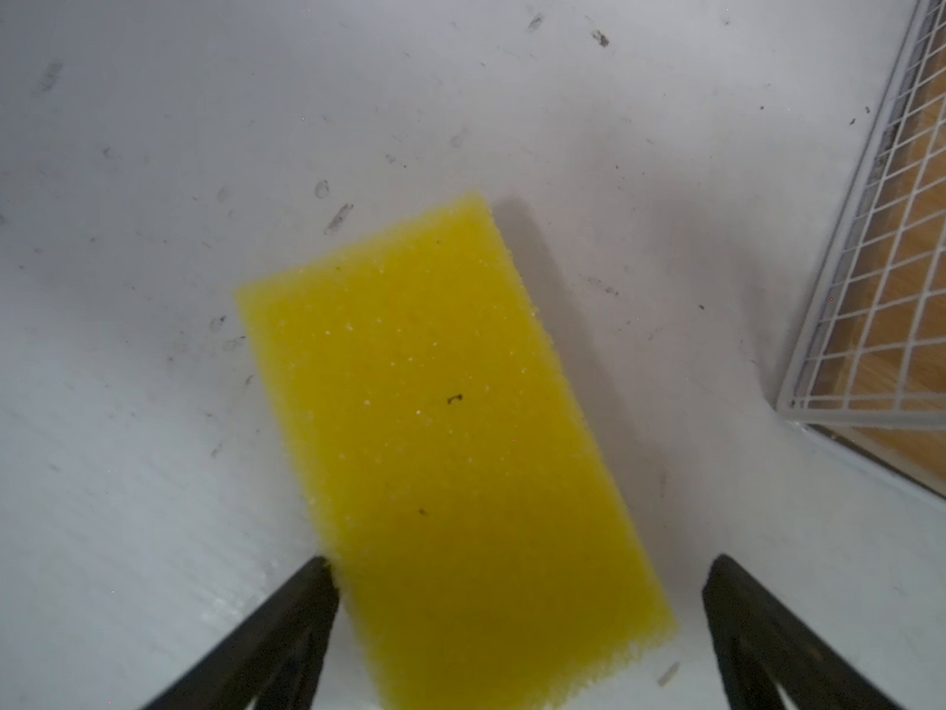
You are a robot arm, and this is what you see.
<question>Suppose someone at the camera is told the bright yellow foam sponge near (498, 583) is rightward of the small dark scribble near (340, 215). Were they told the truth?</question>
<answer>Yes.</answer>
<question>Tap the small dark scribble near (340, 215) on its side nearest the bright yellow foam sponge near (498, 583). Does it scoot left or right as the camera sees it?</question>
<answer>Left.</answer>
